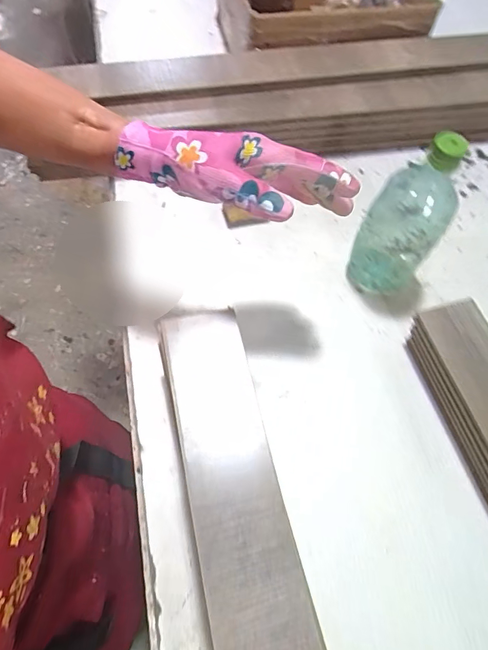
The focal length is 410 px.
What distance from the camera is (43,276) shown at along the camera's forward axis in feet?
5.018

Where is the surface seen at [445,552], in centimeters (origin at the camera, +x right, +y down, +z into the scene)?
(19.5, 22.1, 39.9)

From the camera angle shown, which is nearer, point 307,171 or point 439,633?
point 307,171

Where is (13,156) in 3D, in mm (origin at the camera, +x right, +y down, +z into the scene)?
(-992, -725, 1771)

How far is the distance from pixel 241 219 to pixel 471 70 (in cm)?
43.4

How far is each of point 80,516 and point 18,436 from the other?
0.604 feet

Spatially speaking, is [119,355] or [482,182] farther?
[119,355]

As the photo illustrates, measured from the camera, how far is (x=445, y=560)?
396 mm

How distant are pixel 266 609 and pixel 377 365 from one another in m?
0.293

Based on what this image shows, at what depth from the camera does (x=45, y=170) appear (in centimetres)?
57.8

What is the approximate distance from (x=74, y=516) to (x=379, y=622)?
0.293 m

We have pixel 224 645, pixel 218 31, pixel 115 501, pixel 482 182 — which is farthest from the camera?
pixel 218 31

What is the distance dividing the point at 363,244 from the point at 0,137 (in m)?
0.380

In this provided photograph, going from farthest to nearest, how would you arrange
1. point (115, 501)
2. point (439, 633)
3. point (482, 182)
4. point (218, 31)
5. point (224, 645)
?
point (218, 31) → point (482, 182) → point (115, 501) → point (439, 633) → point (224, 645)

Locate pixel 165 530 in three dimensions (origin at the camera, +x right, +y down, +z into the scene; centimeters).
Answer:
(-7.6, 20.0, 40.0)

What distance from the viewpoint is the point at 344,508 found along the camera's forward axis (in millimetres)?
422

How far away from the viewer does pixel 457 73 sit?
628mm

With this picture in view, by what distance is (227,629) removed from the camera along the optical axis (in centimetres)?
28.1

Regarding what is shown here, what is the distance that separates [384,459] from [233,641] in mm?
240

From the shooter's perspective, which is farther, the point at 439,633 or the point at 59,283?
the point at 59,283

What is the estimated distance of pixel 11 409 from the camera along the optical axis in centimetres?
24.0

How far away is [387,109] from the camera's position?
58.7 cm

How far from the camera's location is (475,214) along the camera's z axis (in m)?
0.603
